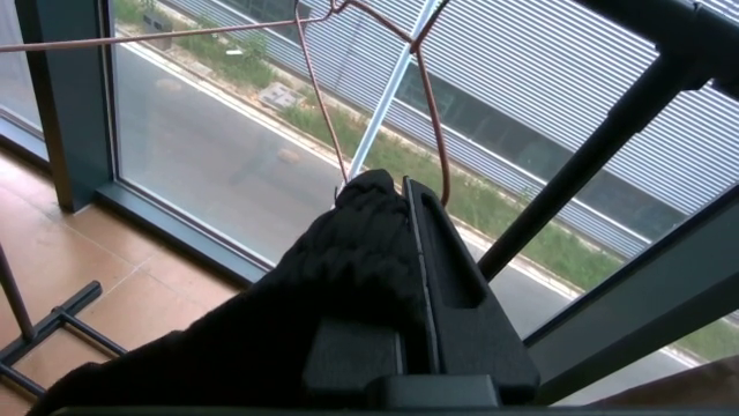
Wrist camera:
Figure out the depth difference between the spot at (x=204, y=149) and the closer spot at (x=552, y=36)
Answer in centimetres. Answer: approximately 40.4 cm
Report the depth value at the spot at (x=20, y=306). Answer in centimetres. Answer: approximately 74.3 cm
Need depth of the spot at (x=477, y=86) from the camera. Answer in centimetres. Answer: approximately 68.4 cm
